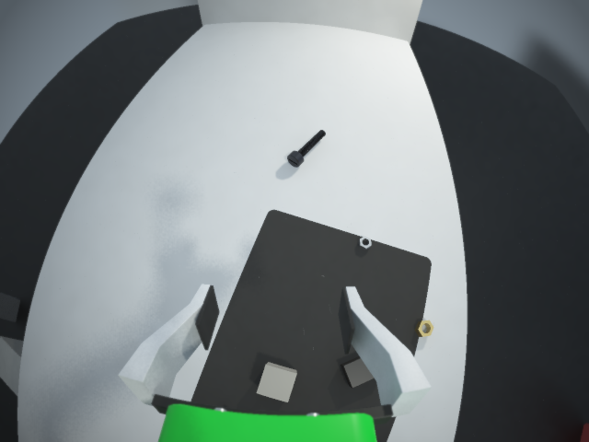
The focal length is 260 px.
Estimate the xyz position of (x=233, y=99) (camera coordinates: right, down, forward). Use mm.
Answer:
(-155, -307, 597)

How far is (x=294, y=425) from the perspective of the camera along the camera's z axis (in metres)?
0.069

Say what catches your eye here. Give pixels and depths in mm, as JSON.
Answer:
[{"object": "nut", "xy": [364, 239], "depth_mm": 425}, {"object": "cube", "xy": [277, 382], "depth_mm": 292}, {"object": "bolt", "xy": [298, 156], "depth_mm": 474}, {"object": "block", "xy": [356, 372], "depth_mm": 314}]

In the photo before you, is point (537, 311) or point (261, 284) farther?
point (537, 311)

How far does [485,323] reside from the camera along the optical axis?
1.065m

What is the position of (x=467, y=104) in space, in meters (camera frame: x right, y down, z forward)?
(1.645, -1.104, 1.903)

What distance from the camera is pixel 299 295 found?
38.8cm

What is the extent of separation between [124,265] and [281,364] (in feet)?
1.063

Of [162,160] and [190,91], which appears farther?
[190,91]

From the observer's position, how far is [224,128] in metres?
0.548

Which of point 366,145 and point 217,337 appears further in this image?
point 366,145

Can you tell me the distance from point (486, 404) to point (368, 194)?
1403mm

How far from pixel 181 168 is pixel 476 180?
180.5 centimetres

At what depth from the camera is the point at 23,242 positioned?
1.215 meters

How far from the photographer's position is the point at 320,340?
1.172ft

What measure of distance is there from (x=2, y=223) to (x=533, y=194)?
4.632 meters

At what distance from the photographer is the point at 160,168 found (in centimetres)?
49.8

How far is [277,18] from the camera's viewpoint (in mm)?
841
